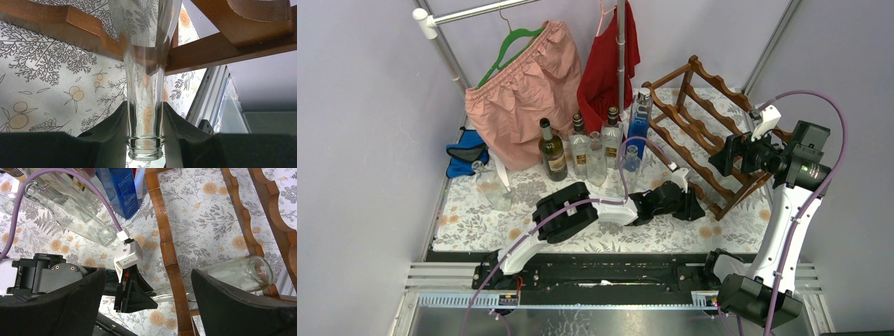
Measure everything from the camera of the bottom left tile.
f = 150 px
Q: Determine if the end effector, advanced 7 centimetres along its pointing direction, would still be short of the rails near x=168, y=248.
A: No
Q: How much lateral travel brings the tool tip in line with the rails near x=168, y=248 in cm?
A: right 2.2
